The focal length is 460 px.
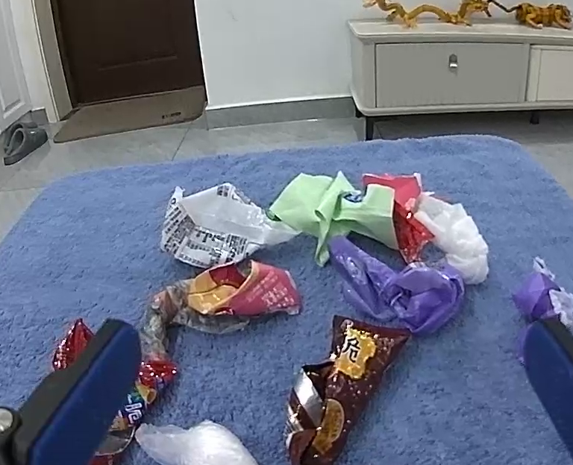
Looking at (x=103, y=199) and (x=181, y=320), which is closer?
(x=181, y=320)

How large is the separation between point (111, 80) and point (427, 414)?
2.615 meters

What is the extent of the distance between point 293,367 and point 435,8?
161.1 centimetres

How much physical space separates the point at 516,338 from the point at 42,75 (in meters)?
2.575

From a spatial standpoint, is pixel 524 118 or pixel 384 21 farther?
pixel 524 118

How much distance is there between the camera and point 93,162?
5.809ft

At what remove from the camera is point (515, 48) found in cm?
139.3

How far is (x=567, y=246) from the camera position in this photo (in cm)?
33.1

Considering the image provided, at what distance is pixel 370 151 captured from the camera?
19.86 inches

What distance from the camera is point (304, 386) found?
242mm

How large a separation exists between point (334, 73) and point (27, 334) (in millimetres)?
1671

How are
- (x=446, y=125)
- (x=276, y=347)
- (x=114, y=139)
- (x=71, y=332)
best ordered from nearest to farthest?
(x=71, y=332) → (x=276, y=347) → (x=446, y=125) → (x=114, y=139)

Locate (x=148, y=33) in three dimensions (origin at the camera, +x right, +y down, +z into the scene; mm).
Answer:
(-779, -1059, 2258)

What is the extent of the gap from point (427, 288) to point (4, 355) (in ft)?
1.036

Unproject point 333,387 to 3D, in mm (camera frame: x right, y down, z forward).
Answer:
(22, 80, 225)

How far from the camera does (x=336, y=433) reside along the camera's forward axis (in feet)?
0.713

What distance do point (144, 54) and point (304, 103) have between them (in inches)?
42.77

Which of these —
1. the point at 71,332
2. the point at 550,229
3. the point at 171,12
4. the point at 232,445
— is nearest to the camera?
the point at 232,445

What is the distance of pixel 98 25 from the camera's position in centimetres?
222.7

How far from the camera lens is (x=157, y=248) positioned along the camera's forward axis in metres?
0.399

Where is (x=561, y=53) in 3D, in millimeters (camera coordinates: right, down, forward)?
(1018, -655, 1389)

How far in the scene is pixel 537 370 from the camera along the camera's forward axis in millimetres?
96
